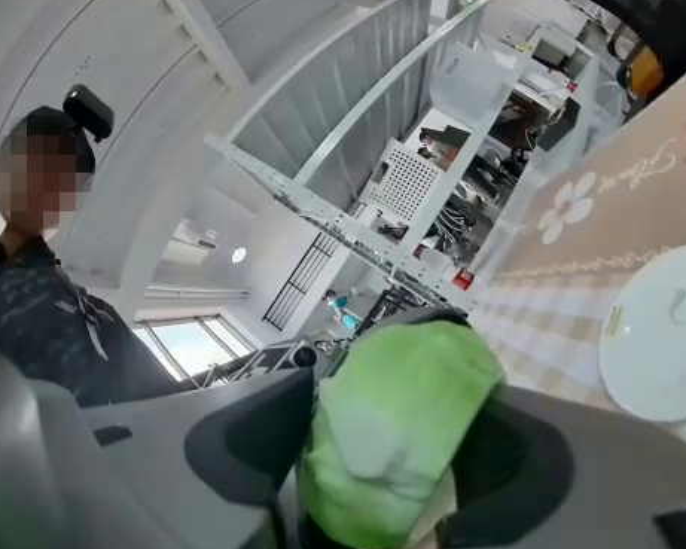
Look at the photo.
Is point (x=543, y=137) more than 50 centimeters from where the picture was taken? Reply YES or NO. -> YES
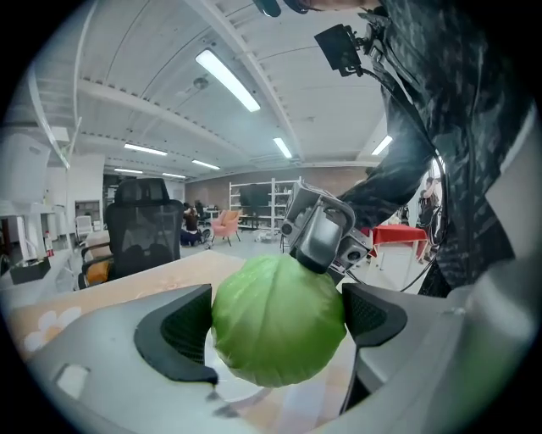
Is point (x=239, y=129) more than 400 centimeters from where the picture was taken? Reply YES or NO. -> NO
